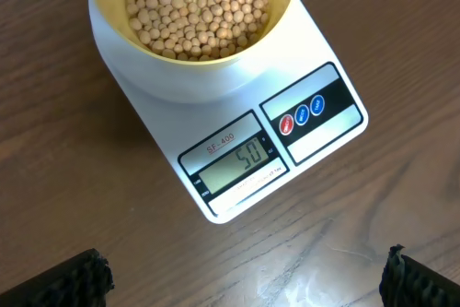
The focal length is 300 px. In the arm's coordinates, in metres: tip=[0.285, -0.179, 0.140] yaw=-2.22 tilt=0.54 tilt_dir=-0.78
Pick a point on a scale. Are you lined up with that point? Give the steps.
Scale: at (240, 141)
Where the gripper would land: (232, 222)
Gap right in the image ≈ 0.004 m
Gap up in the image ≈ 0.062 m
Image right, in the arm's axes = (cos(yaw), sin(yaw)) = (cos(-2.22), sin(-2.22)) = (-0.605, -0.797)
Image up, in the arm's axes = (-sin(yaw), cos(yaw)) = (0.797, -0.605)
Move = gap right × image right + gap up × image up = 0.004 × (-0.605, -0.797) + 0.062 × (0.797, -0.605) = (0.047, -0.041) m
Goal = tip + move = (0.285, -0.179) + (0.047, -0.041) = (0.332, -0.220) m
Length of the move = √(0.047² + (-0.041)²) = 0.062 m
Lined up (within 0.02 m)? 0.062 ≥ 0.02, so no
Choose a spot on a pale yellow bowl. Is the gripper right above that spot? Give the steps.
Pale yellow bowl: at (120, 17)
Where the gripper would land: (232, 222)
Gap right in the image ≈ -0.069 m
Gap up in the image ≈ 0.126 m
Image right, in the arm's axes = (cos(yaw), sin(yaw)) = (cos(-2.22), sin(-2.22)) = (-0.605, -0.797)
Image up, in the arm's axes = (-sin(yaw), cos(yaw)) = (0.797, -0.605)
Move = gap right × image right + gap up × image up = -0.069 × (-0.605, -0.797) + 0.126 × (0.797, -0.605) = (0.142, -0.021) m
Goal = tip + move = (0.285, -0.179) + (0.142, -0.021) = (0.427, -0.200) m
Length of the move = √(0.142² + (-0.021)²) = 0.144 m
Lined up (within 0.02 m)? 0.144 ≥ 0.02, so no
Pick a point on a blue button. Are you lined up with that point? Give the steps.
Blue button: at (317, 102)
Where the gripper would land: (232, 222)
Gap right in the image ≈ 0.063 m
Gap up in the image ≈ 0.093 m
Image right, in the arm's axes = (cos(yaw), sin(yaw)) = (cos(-2.22), sin(-2.22)) = (-0.605, -0.797)
Image up, in the arm's axes = (-sin(yaw), cos(yaw)) = (0.797, -0.605)
Move = gap right × image right + gap up × image up = 0.063 × (-0.605, -0.797) + 0.093 × (0.797, -0.605) = (0.036, -0.106) m
Goal = tip + move = (0.285, -0.179) + (0.036, -0.106) = (0.321, -0.285) m
Length of the move = √(0.036² + (-0.106)²) = 0.112 m
Lined up (within 0.02 m)? 0.112 ≥ 0.02, so no
